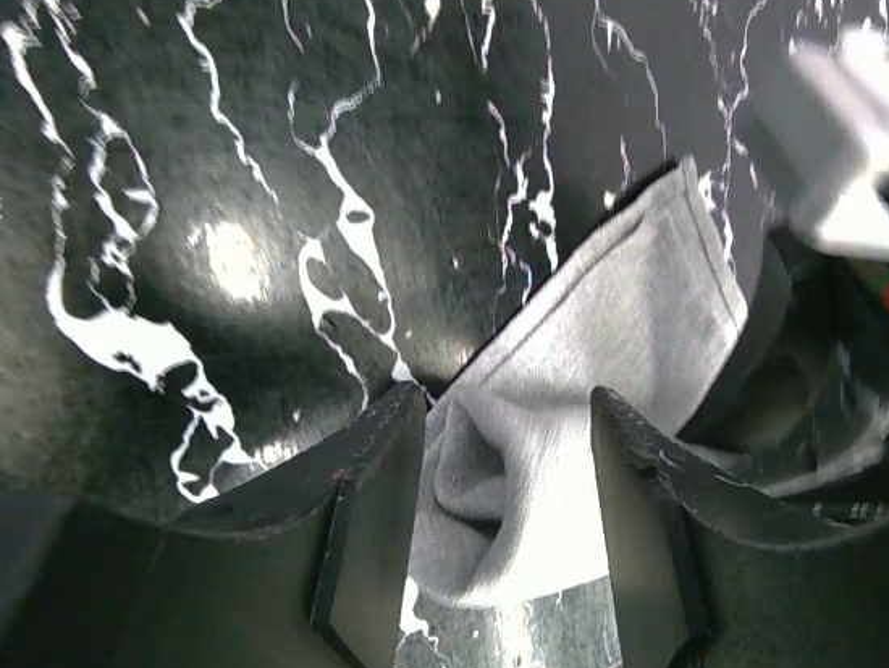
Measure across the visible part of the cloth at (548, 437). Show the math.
True size: about 18.6 cm
Edge pixels: (454, 606), (696, 174)
Size in pixels = sqrt((696 - 454)^2 + (606 - 174)^2) = 495 px
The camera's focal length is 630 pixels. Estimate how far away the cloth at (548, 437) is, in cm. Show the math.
Depth = focal length * true size / size in pixels = 630 * 18.6 / 495 = 23.7 cm
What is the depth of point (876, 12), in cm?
33.0
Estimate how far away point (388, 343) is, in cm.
18.6
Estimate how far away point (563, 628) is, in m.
0.246
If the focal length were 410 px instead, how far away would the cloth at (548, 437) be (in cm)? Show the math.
Depth = focal length * true size / size in pixels = 410 * 18.6 / 495 = 15.4 cm
